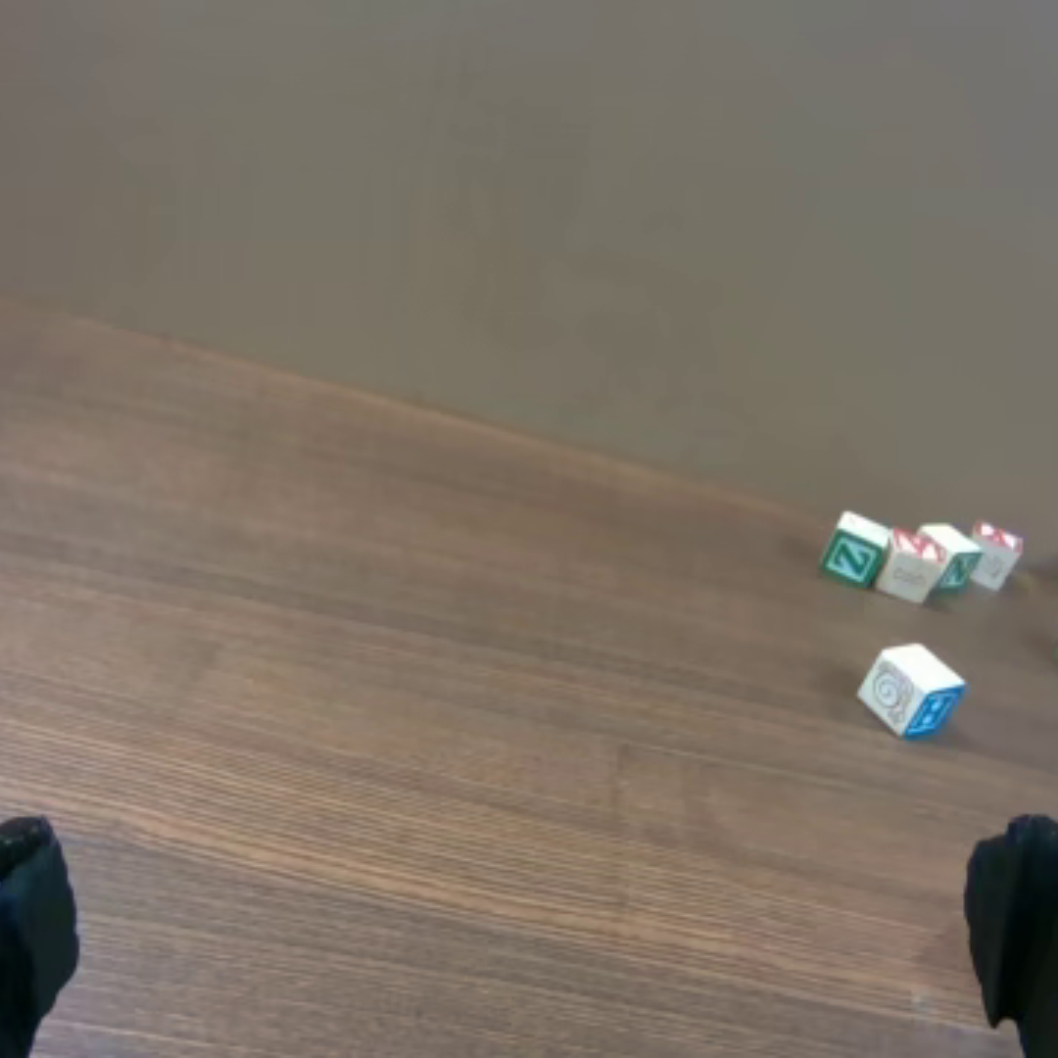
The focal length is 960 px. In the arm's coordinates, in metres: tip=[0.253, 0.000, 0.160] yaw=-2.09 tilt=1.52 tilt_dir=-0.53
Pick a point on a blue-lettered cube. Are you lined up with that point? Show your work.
Blue-lettered cube: at (909, 689)
Spot straight below the gripper: below the picture
Offset right in the picture ≈ 0.217 m
Offset up in the picture ≈ 0.278 m
Picture right, in the arm's axes = (cos(yaw), sin(yaw)) = (cos(-2.09), sin(-2.09)) = (-0.496, -0.868)
Picture up, in the arm's axes = (-sin(yaw), cos(yaw)) = (0.868, -0.496)
Move = offset right × picture right + offset up × picture up = 0.217 × (-0.496, -0.868) + 0.278 × (0.868, -0.496) = (0.134, -0.326) m
New position = tip + move = (0.253, 0.000) + (0.134, -0.326) = (0.387, -0.326) m
Distance to move = √(0.134² + (-0.326)²) = 0.352 m
Lined up (within 0.02 m)? 0.352 ≥ 0.02, so no
